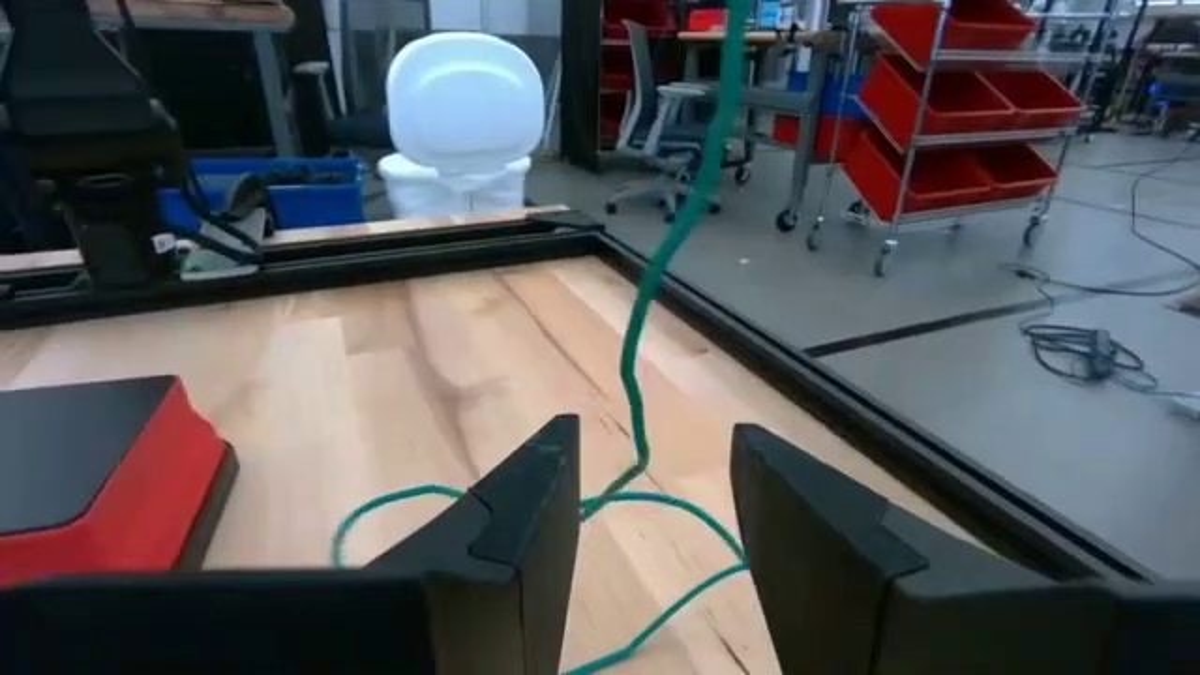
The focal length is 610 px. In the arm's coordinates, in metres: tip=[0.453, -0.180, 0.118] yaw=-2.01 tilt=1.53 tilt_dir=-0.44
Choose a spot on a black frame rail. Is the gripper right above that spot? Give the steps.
Black frame rail: at (1015, 524)
Spot straight below the gripper: below the picture
Error right in the picture ≈ 0.154 m
Error up in the picture ≈ 0.101 m
Picture right, in the arm's axes = (cos(yaw), sin(yaw)) = (cos(-2.01), sin(-2.01)) = (-0.425, -0.905)
Picture up, in the arm's axes = (-sin(yaw), cos(yaw)) = (0.905, -0.425)
Move = error right · picture right + error up · picture up = 0.154 · (-0.425, -0.905) + 0.101 · (0.905, -0.425) = (0.026, -0.182) m
Goal = tip + move = (0.453, -0.180) + (0.026, -0.182) = (0.479, -0.362) m
Length of the move = √(0.026² + (-0.182)²) = 0.184 m
Lined up (within 0.02 m)? 0.184 ≥ 0.02, so no
